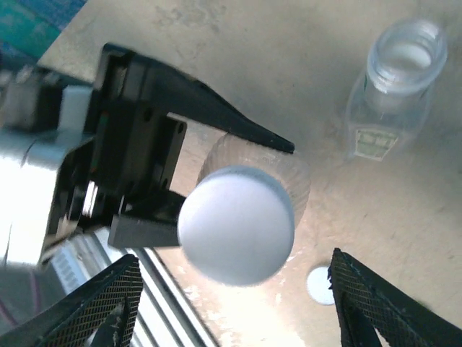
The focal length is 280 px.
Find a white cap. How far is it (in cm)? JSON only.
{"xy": [236, 224], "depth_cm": 9.3}
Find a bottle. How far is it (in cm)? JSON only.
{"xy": [388, 105], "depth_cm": 19.3}
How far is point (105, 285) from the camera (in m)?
0.071
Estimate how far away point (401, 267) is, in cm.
27.4
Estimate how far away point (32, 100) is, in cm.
8.3
